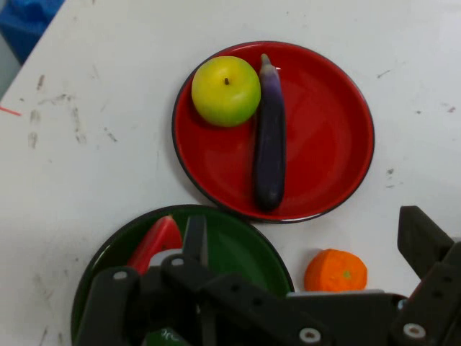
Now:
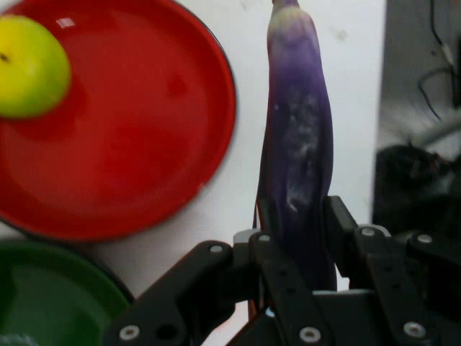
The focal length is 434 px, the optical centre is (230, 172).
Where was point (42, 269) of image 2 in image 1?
[225, 232]
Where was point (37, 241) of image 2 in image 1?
[227, 211]
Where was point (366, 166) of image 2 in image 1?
out of view
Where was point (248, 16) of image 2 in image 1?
[386, 88]
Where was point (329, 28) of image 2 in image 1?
[447, 106]
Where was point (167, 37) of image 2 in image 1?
[328, 92]
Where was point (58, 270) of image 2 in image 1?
[236, 236]
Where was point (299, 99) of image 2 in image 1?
out of view
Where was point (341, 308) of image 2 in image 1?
on the gripper
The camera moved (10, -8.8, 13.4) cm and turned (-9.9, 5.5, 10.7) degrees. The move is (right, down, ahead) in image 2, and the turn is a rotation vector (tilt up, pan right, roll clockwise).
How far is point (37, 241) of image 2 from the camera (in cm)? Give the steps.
Same point in image 1: (227, 211)
Lens distortion: small
Corrected for the turn = (227, 211) rotated by (9.9, -5.5, -10.7) degrees = (186, 140)
Shift in x = 186 - 37 = 149 px
Pixels from centre = 186 - 230 = -44 px
Depth = (focal length * move right - pixels from centre * move ahead) / shift = (434 * 10 - (-44) * 13.4) / 149 = (4340 - (-589.6)) / 149 = 4929.6 / 149 = 33.1 cm
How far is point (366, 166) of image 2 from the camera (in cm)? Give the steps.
Same point in image 1: out of view, so can't triangulate
Estimated depth ~ 40.8 cm
